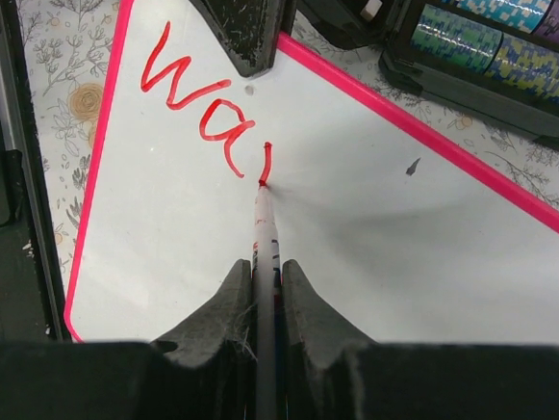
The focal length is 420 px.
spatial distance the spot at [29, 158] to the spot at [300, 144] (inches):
13.2
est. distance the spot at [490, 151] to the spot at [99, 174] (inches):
13.6
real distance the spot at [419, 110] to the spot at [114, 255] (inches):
12.1
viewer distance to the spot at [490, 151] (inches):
15.7
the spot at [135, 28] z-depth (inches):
7.2
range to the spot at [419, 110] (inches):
16.0
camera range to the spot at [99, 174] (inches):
9.2
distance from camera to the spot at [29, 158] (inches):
15.6
